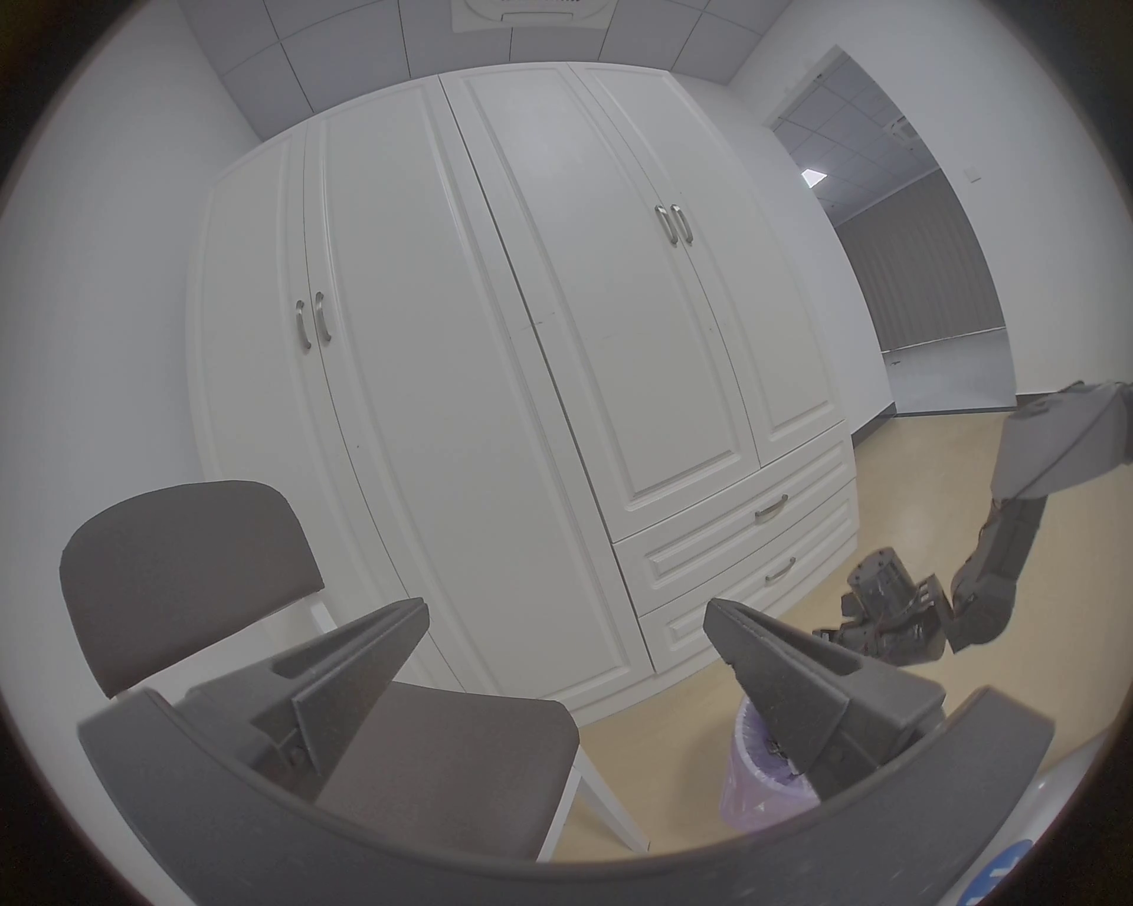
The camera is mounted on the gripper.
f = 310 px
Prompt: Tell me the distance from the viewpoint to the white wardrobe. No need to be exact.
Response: 21 inches.

